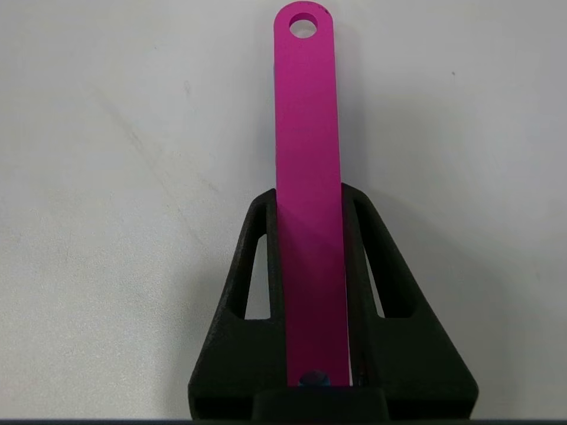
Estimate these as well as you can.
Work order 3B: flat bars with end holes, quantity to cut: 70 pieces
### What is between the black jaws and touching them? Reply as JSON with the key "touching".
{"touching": "pink strip"}

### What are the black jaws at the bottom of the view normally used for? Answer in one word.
Gripping

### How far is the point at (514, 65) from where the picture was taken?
~140mm

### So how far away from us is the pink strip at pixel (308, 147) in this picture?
~119mm

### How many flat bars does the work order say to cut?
70 pieces

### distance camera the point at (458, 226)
~128mm

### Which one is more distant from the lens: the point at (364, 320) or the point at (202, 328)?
The point at (202, 328)

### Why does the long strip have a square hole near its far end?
The hole is round, not square.

